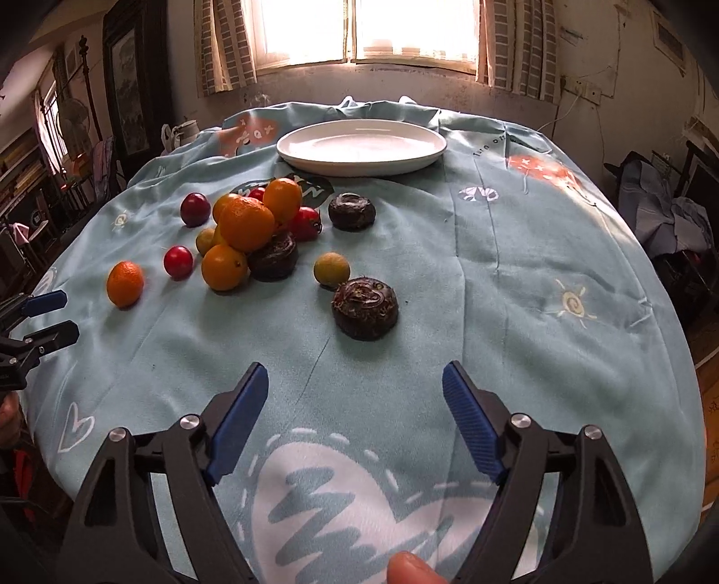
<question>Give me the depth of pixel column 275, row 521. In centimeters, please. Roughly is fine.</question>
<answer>9 cm.</answer>
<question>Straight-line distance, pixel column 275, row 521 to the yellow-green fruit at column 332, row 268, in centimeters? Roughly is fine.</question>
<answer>16 cm.</answer>
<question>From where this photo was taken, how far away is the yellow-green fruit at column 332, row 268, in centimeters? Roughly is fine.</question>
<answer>20 cm.</answer>
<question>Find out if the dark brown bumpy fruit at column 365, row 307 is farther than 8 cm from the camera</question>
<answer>Yes.</answer>
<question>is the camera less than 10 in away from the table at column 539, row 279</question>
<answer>Yes.</answer>
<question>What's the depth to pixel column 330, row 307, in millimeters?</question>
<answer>195 mm.</answer>
